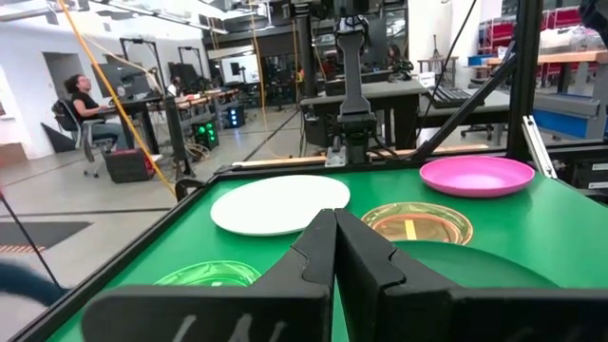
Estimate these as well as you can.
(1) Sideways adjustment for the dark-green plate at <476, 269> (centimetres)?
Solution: Right by 17.5 cm
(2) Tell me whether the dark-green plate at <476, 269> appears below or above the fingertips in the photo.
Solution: Below
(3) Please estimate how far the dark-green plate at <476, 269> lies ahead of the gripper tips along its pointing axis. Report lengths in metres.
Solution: Around 0.183 m
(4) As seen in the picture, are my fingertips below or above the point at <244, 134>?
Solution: Below
